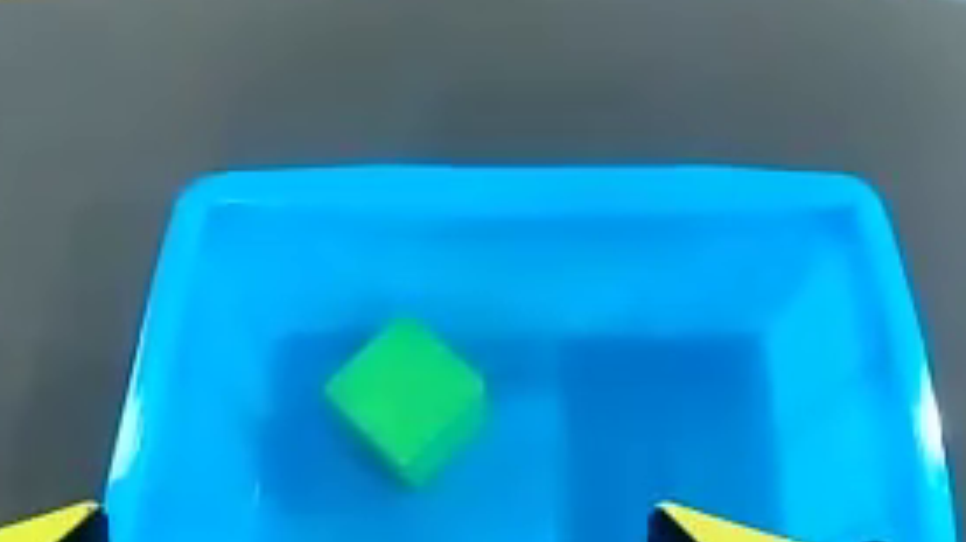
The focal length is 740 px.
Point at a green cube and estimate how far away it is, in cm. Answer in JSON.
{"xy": [407, 389], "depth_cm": 18.2}
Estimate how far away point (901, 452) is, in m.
0.129
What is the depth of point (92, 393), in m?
0.224
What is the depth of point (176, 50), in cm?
30.1
